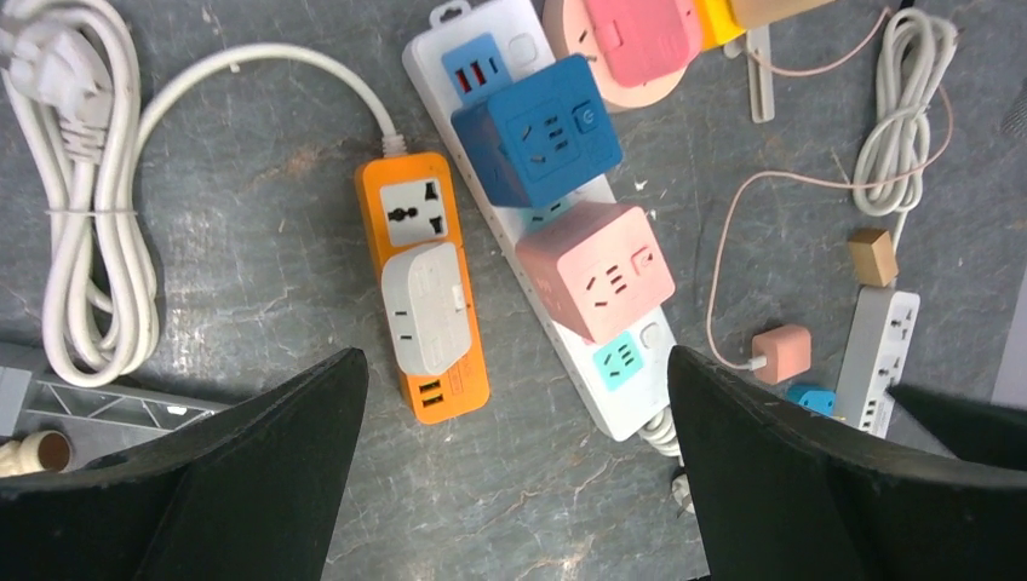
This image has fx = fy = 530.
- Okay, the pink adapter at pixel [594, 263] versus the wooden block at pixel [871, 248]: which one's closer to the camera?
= pink adapter
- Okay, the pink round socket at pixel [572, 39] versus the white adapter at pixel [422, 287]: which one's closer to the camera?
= white adapter
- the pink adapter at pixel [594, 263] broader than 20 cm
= No
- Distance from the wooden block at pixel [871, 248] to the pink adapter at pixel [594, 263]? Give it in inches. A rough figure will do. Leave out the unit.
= 14
